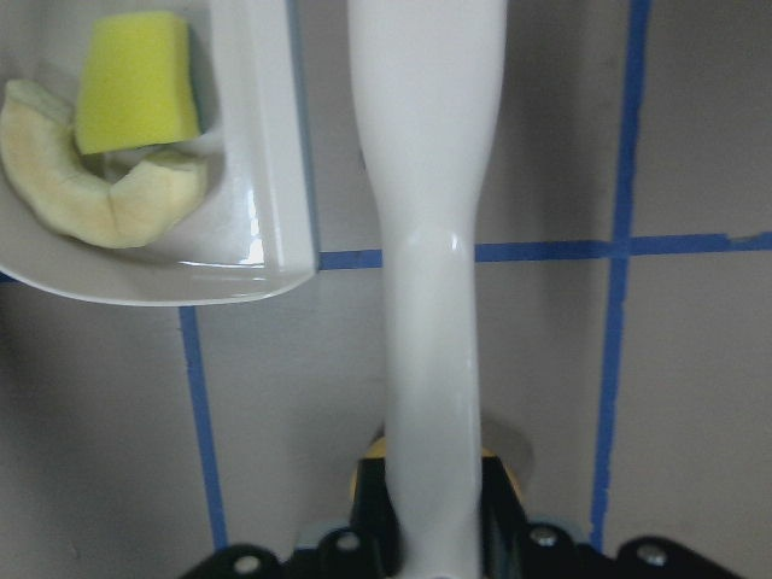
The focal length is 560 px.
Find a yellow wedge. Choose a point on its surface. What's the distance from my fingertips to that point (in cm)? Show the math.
Where the fingertips would meet: pixel (431, 495), depth ≈ 16.0 cm
Yellow wedge: pixel (135, 86), depth ≈ 25.9 cm
Forward = object depth - fingertip depth = 25.9 - 16.0 = 9.9 cm
Right of the fingertips ≈ -13.1 cm
Down from the fingertips ≈ -15.3 cm
Distance = √(forward² + right² + down²) = √(9.9² + (-13.1)² + (-15.3)²) = 22.4 cm
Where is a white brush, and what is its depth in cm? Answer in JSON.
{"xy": [430, 240], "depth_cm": 13.8}
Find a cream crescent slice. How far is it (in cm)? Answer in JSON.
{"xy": [103, 193], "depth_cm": 27.1}
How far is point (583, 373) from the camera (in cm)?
31.8
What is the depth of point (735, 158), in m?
0.281
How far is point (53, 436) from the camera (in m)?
0.349
